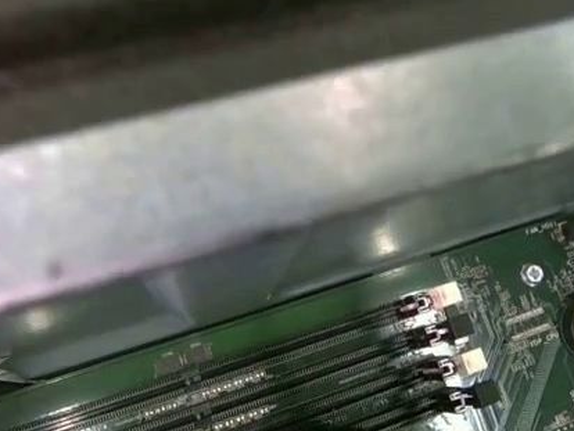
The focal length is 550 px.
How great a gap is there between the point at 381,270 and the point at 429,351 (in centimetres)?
2.9

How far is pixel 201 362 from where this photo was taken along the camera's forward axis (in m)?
0.164

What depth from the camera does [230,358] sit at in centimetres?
16.6

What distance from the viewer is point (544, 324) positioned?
18.2cm

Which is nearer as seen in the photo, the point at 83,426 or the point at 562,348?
the point at 83,426

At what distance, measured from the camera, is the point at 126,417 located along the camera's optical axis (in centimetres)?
15.7

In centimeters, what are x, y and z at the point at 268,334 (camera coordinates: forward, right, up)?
(16.9, -0.6, -3.7)

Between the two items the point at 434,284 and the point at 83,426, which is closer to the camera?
the point at 83,426

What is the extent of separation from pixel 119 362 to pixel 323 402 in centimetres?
6.2

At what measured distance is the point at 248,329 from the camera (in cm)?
16.9

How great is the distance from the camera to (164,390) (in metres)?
0.161

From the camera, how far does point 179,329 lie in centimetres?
15.9

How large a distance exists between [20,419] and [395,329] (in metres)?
0.114

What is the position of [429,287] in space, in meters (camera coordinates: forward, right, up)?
(0.178, 0.047, -0.024)

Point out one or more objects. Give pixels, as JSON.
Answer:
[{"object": "case wall", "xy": [275, 178]}]

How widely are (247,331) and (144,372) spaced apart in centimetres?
3.3

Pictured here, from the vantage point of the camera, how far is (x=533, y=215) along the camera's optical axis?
0.182 metres
